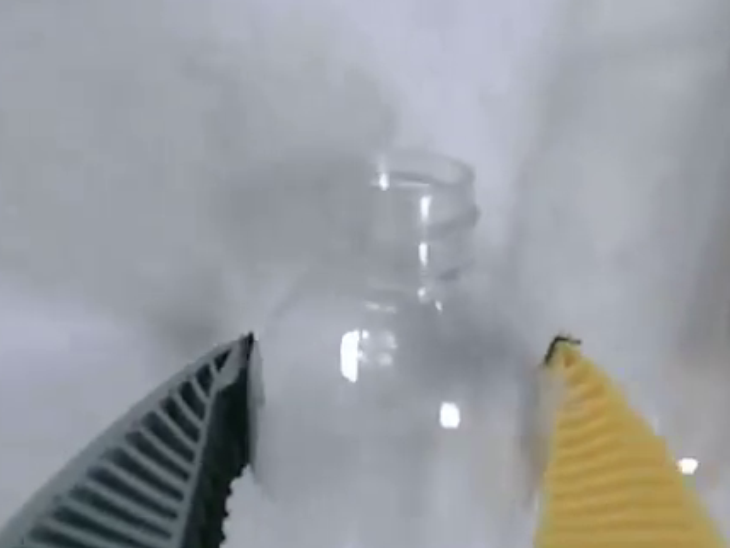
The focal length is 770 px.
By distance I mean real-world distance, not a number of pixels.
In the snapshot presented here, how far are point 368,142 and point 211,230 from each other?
29mm

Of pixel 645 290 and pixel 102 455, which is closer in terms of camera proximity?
pixel 102 455

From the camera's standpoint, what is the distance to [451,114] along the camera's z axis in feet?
0.377

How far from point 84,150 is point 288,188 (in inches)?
1.23

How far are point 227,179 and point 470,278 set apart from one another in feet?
0.139

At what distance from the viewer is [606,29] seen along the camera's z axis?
0.364 ft

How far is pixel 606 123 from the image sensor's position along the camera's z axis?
0.117 m

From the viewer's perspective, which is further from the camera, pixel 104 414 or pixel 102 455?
pixel 104 414

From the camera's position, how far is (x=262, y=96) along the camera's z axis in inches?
4.41

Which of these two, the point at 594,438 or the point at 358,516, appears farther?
the point at 358,516

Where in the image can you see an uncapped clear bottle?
(400, 468)

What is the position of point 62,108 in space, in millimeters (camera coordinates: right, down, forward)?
(-45, -24, 111)

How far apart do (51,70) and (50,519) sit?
0.203 feet

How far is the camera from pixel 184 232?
121mm

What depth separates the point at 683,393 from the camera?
0.139m

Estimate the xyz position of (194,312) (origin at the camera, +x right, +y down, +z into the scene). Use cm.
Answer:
(-2.8, 0.6, 12.7)

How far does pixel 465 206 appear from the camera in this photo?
121 millimetres

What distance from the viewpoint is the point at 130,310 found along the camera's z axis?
0.126 m
